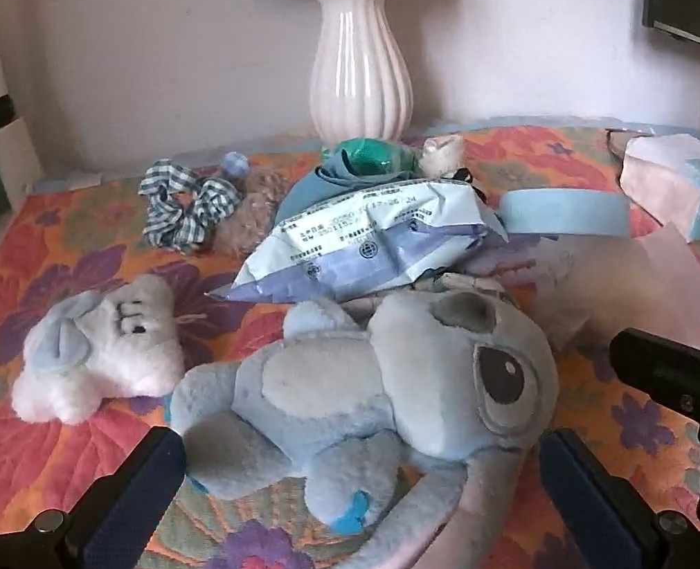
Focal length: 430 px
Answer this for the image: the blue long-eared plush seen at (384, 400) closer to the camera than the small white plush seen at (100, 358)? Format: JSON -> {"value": true}
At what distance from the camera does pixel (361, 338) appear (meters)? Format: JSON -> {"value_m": 0.133}
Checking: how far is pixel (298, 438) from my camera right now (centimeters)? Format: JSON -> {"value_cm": 11.1}
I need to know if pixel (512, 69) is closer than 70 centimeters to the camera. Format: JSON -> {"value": true}
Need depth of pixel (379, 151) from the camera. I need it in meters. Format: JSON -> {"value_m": 0.226}
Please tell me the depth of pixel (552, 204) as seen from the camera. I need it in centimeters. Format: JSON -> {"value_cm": 16.3}
